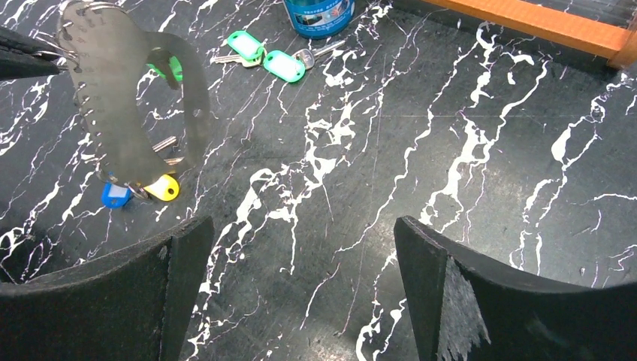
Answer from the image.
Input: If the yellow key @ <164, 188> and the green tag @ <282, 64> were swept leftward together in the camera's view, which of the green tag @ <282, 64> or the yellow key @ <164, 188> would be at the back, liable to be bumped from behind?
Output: the green tag
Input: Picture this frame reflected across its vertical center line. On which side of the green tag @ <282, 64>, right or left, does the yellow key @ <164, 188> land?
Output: right
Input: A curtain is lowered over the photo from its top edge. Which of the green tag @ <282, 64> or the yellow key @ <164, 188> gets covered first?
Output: the green tag
